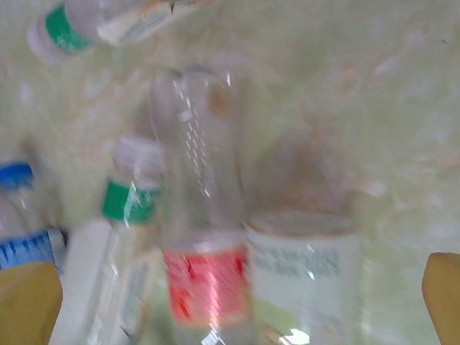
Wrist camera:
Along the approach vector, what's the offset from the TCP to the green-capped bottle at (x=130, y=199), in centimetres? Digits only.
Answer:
15
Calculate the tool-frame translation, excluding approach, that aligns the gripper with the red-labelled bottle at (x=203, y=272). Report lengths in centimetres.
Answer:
2 to the left, then 10 down
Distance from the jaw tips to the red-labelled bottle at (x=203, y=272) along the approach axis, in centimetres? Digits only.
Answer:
9
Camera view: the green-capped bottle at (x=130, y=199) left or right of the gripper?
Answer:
left
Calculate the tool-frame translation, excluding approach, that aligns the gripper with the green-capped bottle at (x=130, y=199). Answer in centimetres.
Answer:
8 to the left, then 8 down
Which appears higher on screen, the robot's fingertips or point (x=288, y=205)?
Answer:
point (x=288, y=205)
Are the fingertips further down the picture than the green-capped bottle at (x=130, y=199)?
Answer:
yes
